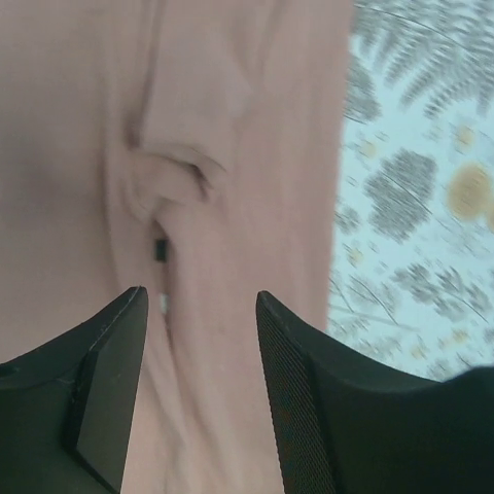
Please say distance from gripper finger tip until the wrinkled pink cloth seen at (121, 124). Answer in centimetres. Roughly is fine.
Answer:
Around 12 centimetres, I'd say.
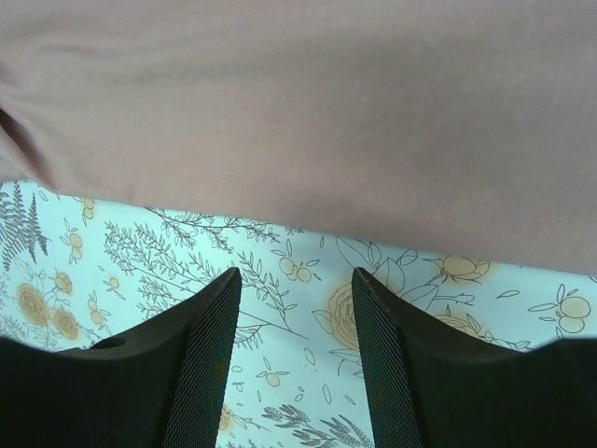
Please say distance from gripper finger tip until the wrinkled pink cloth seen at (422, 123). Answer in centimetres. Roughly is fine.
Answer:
Around 8 centimetres, I'd say.
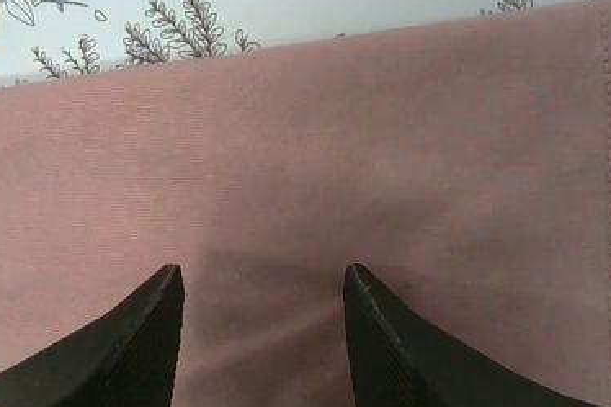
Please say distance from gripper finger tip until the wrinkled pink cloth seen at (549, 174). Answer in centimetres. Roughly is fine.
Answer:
Around 7 centimetres, I'd say.
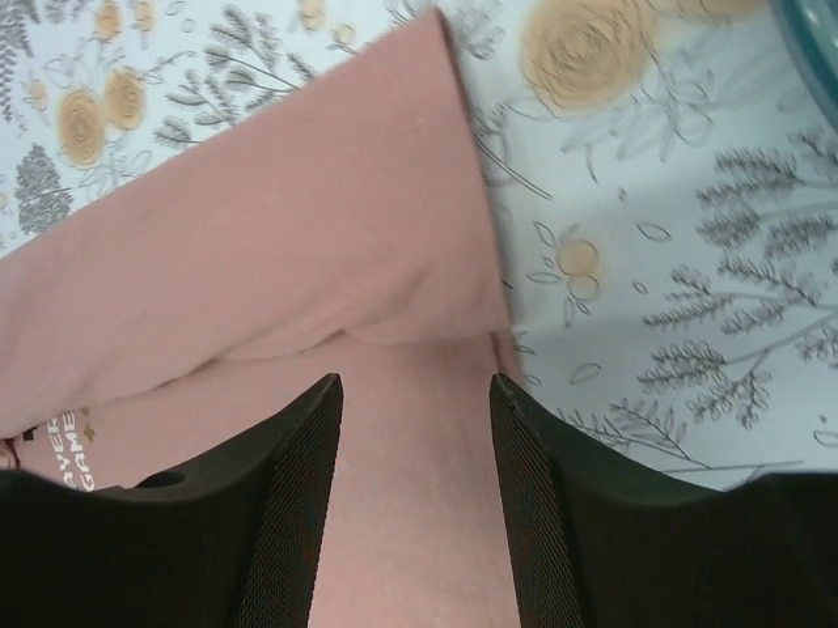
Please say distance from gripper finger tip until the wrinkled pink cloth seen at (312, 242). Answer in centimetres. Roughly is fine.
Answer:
Around 10 centimetres, I'd say.
